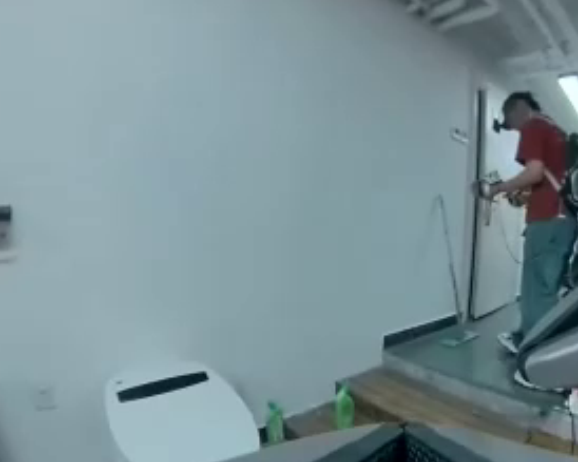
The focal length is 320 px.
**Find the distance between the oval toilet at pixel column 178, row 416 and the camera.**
2.9 ft

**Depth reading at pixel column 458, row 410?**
3.8 ft

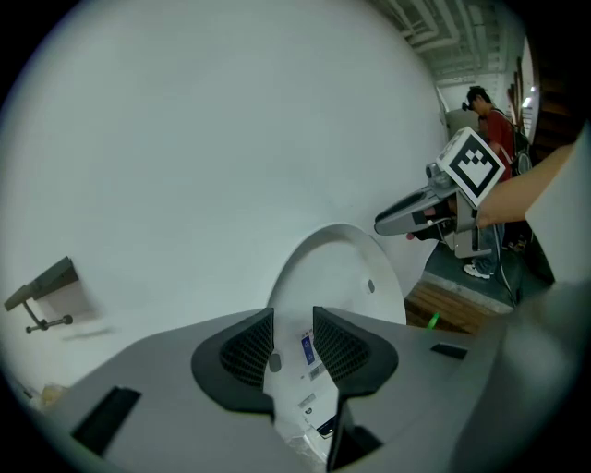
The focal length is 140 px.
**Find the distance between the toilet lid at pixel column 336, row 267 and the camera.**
0.9 ft

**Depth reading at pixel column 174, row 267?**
0.6 ft

